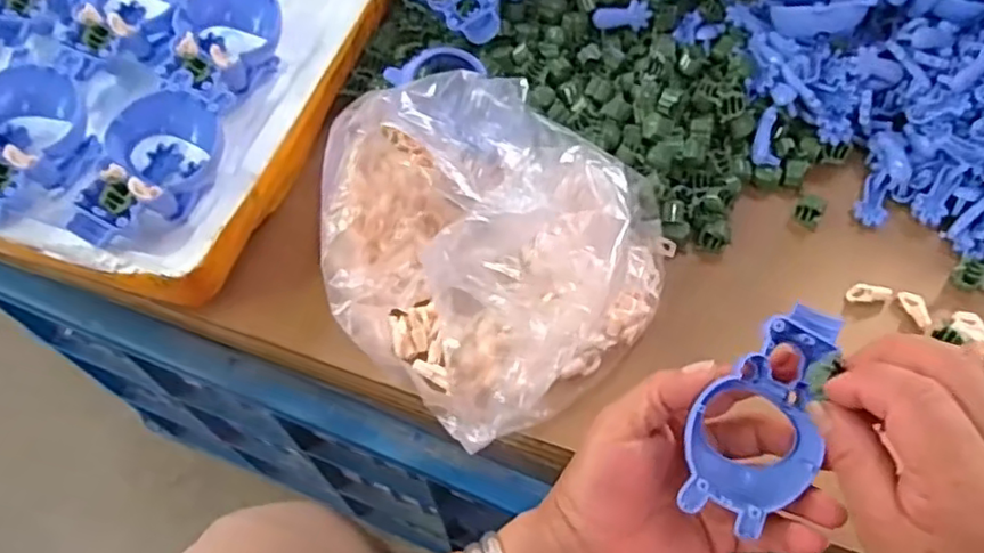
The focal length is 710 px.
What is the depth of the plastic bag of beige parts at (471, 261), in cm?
37.1
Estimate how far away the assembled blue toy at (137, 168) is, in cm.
38.3
